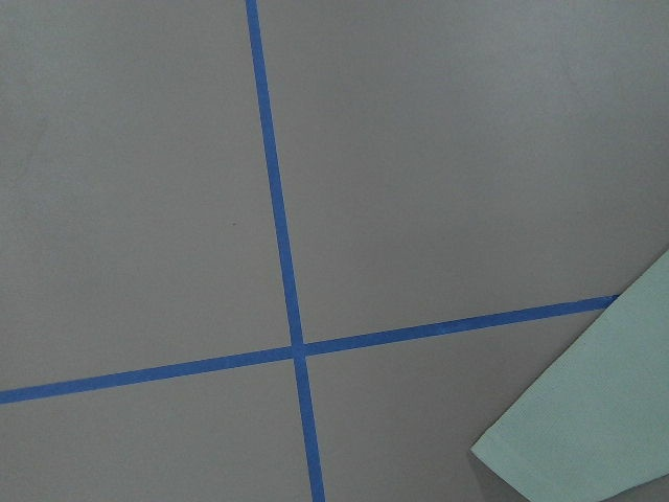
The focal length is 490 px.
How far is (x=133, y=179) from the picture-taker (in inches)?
16.32

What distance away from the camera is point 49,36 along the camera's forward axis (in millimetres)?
433

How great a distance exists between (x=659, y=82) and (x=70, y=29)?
53.7cm

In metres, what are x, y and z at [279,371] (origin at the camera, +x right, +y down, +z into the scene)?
(-0.045, 0.095, 0.393)

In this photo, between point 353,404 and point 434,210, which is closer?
point 353,404

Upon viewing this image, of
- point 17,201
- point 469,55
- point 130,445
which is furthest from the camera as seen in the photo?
point 469,55

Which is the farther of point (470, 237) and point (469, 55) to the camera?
point (469, 55)

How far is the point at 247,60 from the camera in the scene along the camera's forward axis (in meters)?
0.434

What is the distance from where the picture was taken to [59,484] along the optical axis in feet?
1.234

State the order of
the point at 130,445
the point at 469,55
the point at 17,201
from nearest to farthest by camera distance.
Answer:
the point at 130,445 → the point at 17,201 → the point at 469,55

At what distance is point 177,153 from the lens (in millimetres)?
419

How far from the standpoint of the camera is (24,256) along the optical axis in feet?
1.320

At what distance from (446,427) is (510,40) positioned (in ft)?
1.138

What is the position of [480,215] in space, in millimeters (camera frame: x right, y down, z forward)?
(125, -33, 417)

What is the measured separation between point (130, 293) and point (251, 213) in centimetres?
11.9

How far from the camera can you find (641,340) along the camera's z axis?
1.316 feet

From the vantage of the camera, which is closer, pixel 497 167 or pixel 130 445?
pixel 130 445

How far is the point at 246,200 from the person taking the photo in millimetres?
414

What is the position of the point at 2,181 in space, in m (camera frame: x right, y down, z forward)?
(-0.283, -0.062, 0.412)

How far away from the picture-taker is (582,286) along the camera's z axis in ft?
1.344

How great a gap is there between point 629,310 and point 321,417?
0.271 metres

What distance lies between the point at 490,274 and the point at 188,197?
0.865 feet

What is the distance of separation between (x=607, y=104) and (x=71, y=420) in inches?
20.87
